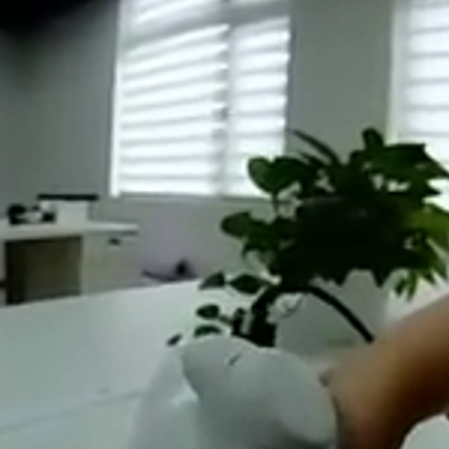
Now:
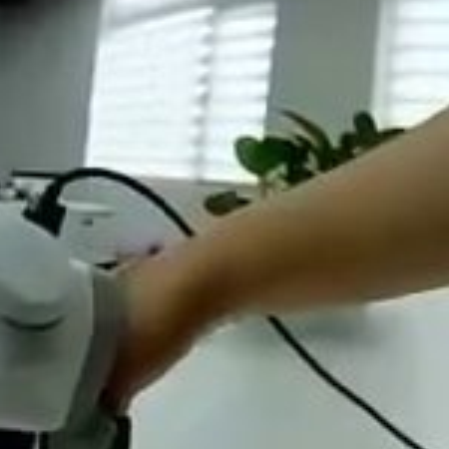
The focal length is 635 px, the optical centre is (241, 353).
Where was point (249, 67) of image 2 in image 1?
[267, 81]
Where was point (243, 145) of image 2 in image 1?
[256, 165]
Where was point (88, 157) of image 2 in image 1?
[112, 177]
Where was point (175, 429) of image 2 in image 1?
hidden
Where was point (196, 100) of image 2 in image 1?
[216, 116]
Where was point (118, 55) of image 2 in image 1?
[136, 75]
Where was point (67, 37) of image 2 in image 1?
[85, 59]
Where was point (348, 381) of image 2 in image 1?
hidden
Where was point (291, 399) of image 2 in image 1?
hidden
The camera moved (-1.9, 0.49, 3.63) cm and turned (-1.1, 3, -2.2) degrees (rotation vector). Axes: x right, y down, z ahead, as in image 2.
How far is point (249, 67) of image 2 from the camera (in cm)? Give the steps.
Match in image 1: (267, 81)
Lens distortion: too large to triangulate
Depth by eye ≈ 321.4 cm
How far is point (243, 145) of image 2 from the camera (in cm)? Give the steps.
Match in image 1: (256, 165)
Lens distortion: too large to triangulate
Depth by eye ≈ 108.2 cm
